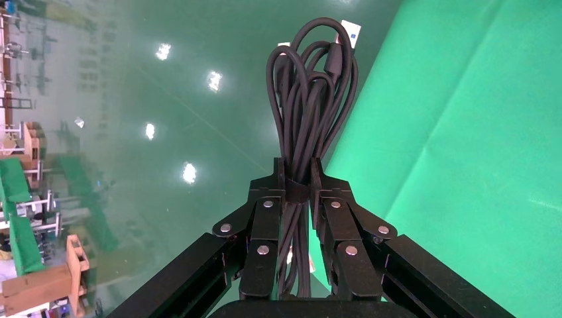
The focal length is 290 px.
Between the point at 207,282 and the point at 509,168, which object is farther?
the point at 509,168

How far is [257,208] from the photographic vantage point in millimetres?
120

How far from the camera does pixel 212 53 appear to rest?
0.634m

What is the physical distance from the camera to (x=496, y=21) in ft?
1.047

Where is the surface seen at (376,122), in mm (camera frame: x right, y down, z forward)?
(137, -57, 416)

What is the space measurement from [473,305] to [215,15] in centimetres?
67.4

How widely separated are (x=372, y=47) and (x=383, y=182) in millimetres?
194

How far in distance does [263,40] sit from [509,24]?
14.53 inches

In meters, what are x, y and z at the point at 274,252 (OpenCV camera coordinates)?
(-0.002, 0.029, 0.094)

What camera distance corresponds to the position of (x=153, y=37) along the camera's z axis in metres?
0.789

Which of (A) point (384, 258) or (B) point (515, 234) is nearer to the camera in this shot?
(A) point (384, 258)

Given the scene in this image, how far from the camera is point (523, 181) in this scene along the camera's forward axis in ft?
1.041

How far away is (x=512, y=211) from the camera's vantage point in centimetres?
32.6

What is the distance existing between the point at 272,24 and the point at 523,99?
1.286ft

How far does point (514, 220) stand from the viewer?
326 millimetres

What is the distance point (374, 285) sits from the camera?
0.080m

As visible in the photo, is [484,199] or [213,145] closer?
[484,199]

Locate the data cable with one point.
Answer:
(311, 100)
